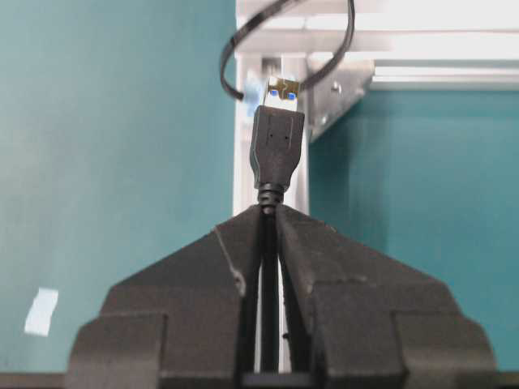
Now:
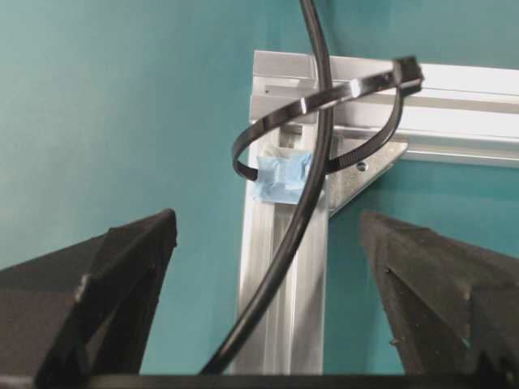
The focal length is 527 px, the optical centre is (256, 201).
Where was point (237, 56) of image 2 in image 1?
[225, 13]
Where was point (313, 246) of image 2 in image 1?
hidden
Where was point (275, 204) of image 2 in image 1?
hidden
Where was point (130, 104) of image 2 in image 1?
[132, 58]
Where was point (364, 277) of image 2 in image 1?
[344, 194]
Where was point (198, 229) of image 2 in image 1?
[196, 160]
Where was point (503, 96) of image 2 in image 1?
[455, 24]
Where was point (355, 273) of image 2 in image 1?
[336, 191]
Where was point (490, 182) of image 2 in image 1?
[454, 109]
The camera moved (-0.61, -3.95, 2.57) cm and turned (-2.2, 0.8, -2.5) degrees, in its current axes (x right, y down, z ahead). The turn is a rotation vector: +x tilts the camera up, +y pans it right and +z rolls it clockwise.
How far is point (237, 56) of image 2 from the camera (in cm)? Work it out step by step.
Same point in image 1: (225, 13)
Lens distortion: small
Corrected for the turn = (225, 13) rotated by (2.2, -0.8, 2.5) degrees = (226, -12)
Parallax in y = -12 - 56 = -68 px
Pixels from centre = -12 - 201 = -213 px
Depth = (focal length * move down - pixels from centre * move ahead) / parallax = (527 * (-3.95) - (-213) * 2.57) / (-68) = (-2081.65 - (-547.41)) / (-68) = -1534.24 / (-68) = 22.6 cm
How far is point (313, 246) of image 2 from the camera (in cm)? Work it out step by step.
Same point in image 1: hidden, so can't triangulate
Depth by eye ≈ 18.0 cm
